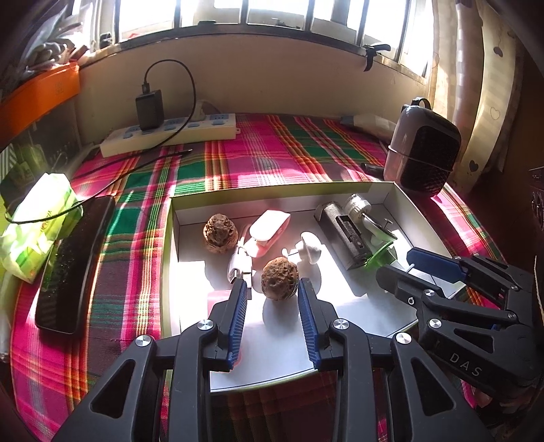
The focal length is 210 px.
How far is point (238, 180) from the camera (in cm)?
24.0
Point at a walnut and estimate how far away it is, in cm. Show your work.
Pixel: (280, 273)
Endpoints: (279, 257), (279, 300)
Size in pixels = 300 − 257 = 43 px
Real size ≈ 2.9 cm
Depth = focal length × real size ÷ size in pixels = 210 × 2.9 ÷ 43 = 14.2 cm
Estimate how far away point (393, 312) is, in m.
0.146
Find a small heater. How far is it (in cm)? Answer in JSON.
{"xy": [425, 143], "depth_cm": 20.0}
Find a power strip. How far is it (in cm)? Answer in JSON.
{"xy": [220, 126], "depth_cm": 30.0}
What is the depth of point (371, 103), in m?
0.442
